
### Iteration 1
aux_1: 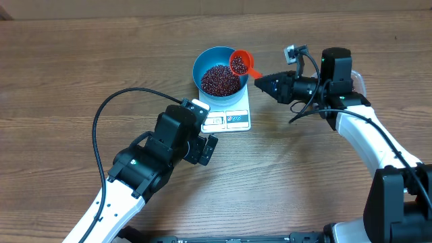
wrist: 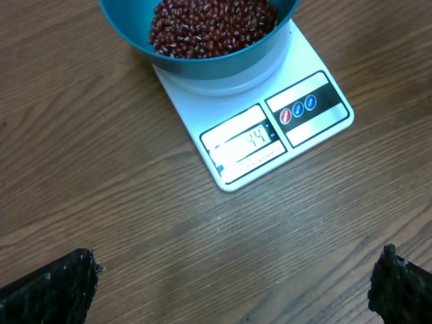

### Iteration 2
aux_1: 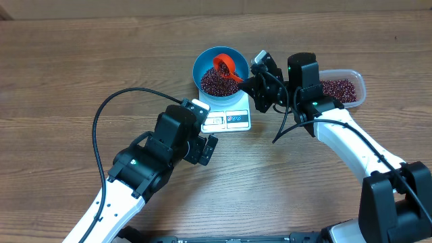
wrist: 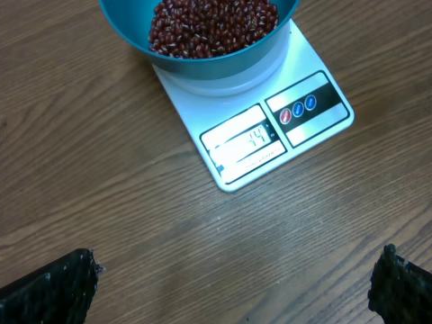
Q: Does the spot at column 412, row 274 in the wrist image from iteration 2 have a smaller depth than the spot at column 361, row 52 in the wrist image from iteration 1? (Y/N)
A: Y
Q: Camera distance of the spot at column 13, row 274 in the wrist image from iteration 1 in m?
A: 0.293
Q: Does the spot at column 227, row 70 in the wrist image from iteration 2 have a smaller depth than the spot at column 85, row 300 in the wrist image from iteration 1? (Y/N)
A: N
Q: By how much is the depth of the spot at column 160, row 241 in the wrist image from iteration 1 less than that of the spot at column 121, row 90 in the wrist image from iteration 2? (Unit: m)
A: 0.046
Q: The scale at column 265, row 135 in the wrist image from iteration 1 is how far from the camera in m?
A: 0.279
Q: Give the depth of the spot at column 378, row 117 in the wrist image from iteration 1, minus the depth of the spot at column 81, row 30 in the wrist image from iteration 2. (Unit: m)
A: -0.067
